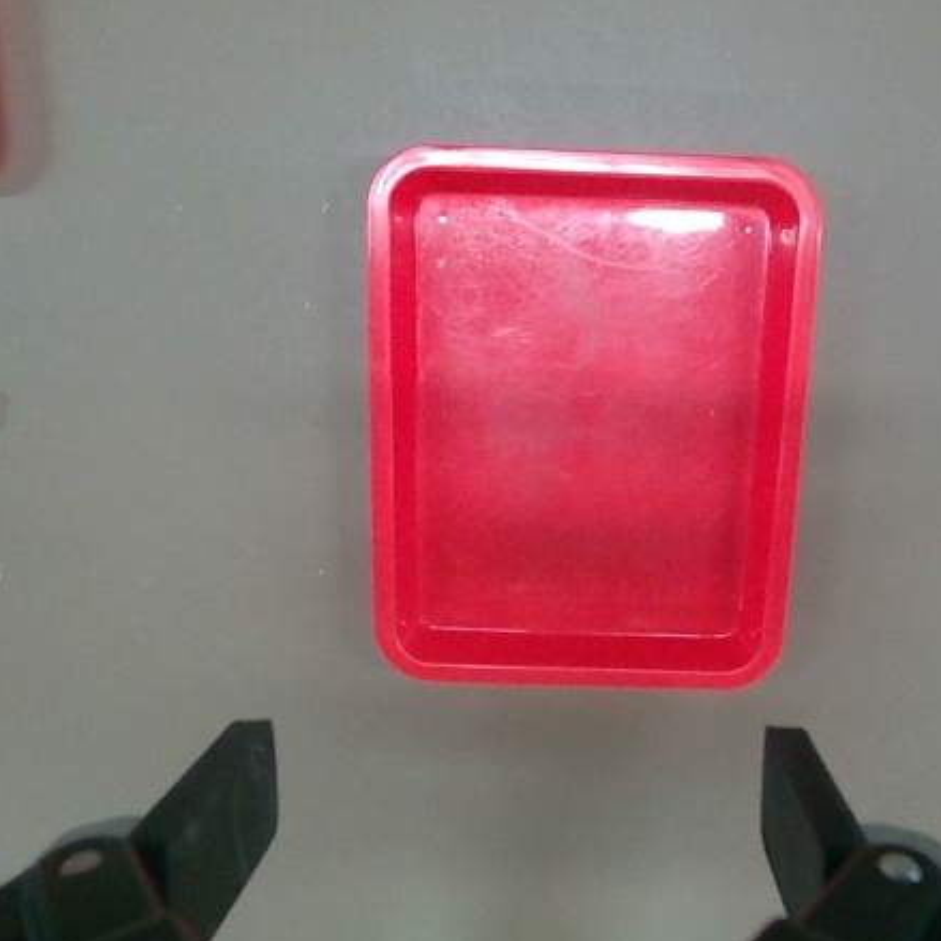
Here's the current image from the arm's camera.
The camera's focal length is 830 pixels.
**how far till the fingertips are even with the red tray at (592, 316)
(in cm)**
36.8

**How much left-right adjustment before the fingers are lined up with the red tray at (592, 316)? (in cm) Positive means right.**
2.1

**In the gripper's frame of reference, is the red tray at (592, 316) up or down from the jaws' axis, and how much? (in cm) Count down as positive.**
-9.7

